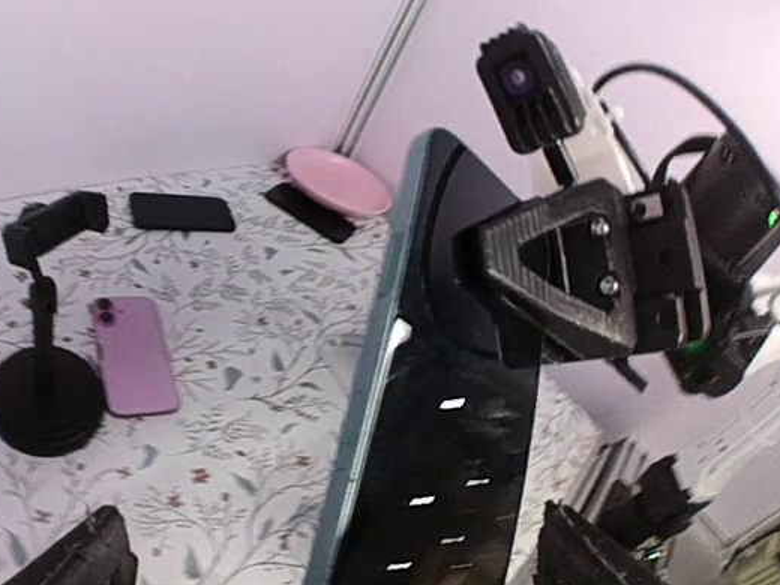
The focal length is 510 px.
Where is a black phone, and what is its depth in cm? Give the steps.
Pixel: (285, 197)
Endpoints: (273, 188), (349, 236)
Size in pixels = sqrt((349 - 273)^2 + (236 - 188)^2) = 90 px
True size: about 14.6 cm
Distance from the camera = focal length * true size / size in pixels = 510 * 14.6 / 90 = 82.7 cm
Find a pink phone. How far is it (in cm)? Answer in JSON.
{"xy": [132, 347], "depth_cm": 48.3}
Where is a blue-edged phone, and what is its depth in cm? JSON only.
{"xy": [422, 501], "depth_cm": 11.1}
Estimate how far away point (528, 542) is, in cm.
50.0
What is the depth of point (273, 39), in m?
0.688
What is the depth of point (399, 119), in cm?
88.8
